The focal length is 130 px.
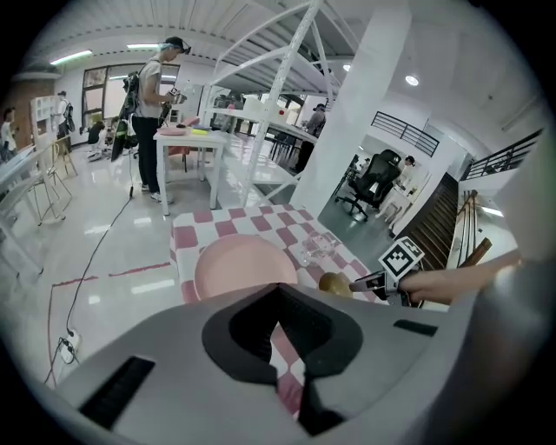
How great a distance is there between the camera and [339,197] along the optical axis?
2.19 metres

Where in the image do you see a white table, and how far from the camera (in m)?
(188, 138), 0.809 m

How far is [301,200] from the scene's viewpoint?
106.7 cm

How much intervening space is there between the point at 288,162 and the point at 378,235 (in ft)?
9.33

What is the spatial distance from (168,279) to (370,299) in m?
1.16

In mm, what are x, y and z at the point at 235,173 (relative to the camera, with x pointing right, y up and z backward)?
(-301, 356, -938)

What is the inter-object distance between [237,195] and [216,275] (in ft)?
4.39

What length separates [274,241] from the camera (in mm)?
452

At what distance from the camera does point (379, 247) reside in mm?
1601

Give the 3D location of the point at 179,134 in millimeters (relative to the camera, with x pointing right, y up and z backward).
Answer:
(-757, 678, -782)

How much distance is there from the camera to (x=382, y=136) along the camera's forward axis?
3.85 metres

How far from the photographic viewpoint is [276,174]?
1.16 m

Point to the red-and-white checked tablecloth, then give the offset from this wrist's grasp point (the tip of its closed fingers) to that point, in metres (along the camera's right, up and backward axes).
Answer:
(228, 229), offset (-0.166, 0.024, -0.311)

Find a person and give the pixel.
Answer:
(155, 103)

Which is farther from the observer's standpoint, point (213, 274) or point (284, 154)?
point (284, 154)

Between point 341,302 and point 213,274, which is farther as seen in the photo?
point 213,274

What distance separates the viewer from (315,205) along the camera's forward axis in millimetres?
1090

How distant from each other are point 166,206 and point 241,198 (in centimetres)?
82.5

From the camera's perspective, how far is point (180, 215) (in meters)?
0.38

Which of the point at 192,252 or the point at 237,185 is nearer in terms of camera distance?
the point at 192,252
